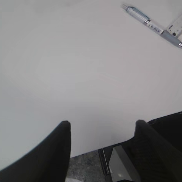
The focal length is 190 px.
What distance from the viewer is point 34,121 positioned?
355 millimetres

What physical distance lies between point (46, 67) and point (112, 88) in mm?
133

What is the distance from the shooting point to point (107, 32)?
36.3 cm

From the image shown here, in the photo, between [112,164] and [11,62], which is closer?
[11,62]

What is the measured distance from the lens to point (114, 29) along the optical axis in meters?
0.364

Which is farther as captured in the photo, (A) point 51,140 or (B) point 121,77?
(B) point 121,77

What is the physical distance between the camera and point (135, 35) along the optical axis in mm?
364

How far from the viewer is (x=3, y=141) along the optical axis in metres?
0.352

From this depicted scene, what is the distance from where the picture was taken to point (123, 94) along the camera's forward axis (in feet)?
1.182

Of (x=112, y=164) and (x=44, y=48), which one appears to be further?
(x=112, y=164)

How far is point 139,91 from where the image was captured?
0.361 metres

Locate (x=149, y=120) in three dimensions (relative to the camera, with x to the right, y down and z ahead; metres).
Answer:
(0.114, 0.056, 0.360)

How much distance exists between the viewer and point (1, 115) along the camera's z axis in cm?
35.4

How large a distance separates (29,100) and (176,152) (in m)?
0.314

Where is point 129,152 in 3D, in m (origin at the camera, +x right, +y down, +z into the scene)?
(0.174, 0.280, 0.855)

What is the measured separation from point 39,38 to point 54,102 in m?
0.126

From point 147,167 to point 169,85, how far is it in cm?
30.1
